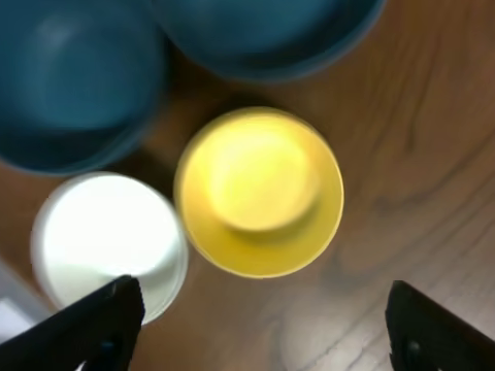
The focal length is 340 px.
- Looking down the gripper's axis, how far ahead of the tips is the yellow bowl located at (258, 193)? (in metres)
- 0.186 meters
- How far does the yellow bowl sit to either side of the jaws? (in metres)
- left by 0.003 meters
